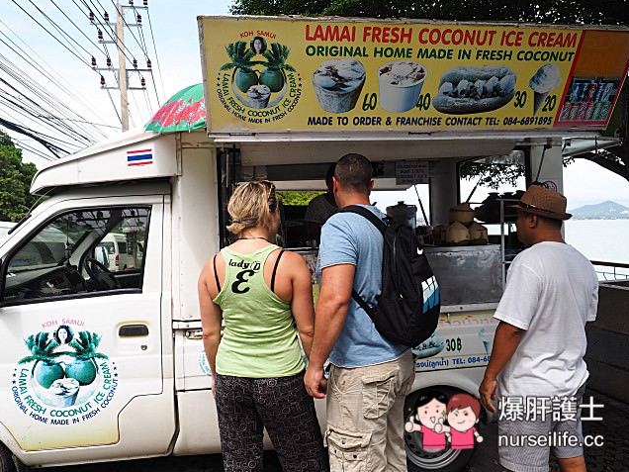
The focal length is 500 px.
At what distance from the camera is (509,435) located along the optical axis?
256 cm

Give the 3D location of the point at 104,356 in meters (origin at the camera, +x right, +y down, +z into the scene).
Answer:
(-1.26, 0.72, 3.00)

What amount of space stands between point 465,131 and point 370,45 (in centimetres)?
79

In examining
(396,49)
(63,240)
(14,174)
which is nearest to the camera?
(396,49)

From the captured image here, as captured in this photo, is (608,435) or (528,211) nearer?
(528,211)

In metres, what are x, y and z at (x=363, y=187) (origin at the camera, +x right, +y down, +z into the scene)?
(0.24, -0.24, 2.43)

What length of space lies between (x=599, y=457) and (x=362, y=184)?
3.02 m

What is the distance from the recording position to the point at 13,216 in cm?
2178

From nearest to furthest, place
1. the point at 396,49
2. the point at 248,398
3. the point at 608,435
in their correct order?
the point at 248,398 → the point at 396,49 → the point at 608,435

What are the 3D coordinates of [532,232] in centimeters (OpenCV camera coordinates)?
(114, -2, 262)

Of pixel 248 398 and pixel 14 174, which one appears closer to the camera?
pixel 248 398

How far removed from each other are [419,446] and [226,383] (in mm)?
1693

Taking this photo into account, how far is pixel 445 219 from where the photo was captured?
5.03 m

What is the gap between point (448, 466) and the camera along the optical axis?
3.36m

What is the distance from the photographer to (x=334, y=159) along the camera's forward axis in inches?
133

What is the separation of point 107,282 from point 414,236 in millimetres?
1945

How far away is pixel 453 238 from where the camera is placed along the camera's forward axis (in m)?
3.70

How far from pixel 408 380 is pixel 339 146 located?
1.54m

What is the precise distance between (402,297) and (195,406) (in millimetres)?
1560

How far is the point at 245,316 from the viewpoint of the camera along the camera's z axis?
2.23 meters

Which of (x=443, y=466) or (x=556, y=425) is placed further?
(x=443, y=466)

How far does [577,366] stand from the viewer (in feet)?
8.30

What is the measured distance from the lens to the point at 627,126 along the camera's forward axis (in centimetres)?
381
